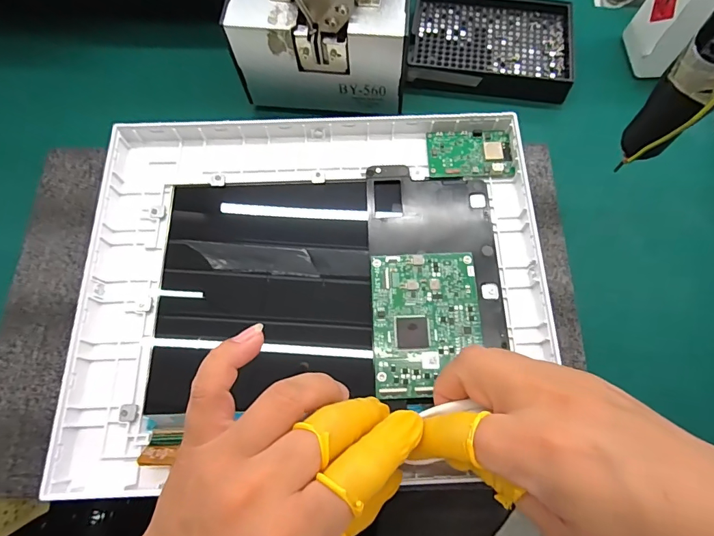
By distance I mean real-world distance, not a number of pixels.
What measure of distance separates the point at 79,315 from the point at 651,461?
319 millimetres

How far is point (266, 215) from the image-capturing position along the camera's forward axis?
1020 millimetres

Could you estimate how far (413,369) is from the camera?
0.826 feet

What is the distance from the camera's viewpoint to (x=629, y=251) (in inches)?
11.77

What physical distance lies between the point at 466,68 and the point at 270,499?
1.135ft

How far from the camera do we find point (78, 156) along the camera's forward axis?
0.34 meters

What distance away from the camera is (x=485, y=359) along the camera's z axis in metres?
0.19

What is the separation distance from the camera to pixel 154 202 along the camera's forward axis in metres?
0.31

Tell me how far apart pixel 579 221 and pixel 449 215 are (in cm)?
10.8

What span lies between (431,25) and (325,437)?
1.154ft

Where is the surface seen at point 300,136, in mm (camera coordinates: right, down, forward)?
(-43, -102, 325)

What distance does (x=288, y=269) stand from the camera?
3.792 feet

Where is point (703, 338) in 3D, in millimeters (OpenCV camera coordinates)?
(242, 49, 271)

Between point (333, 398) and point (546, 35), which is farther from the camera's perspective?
point (546, 35)

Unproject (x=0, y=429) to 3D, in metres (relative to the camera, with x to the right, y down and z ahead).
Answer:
(-0.226, 0.103, 0.267)

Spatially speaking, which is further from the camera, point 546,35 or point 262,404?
point 546,35

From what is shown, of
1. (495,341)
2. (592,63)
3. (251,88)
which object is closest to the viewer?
(495,341)

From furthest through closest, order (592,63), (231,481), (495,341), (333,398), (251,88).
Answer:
(592,63)
(251,88)
(495,341)
(333,398)
(231,481)

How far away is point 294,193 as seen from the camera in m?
1.02

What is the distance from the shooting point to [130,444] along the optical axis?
0.25 metres

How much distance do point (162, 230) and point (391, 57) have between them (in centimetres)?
20.3

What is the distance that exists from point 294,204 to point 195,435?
2.889 ft

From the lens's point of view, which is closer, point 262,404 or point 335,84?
point 262,404
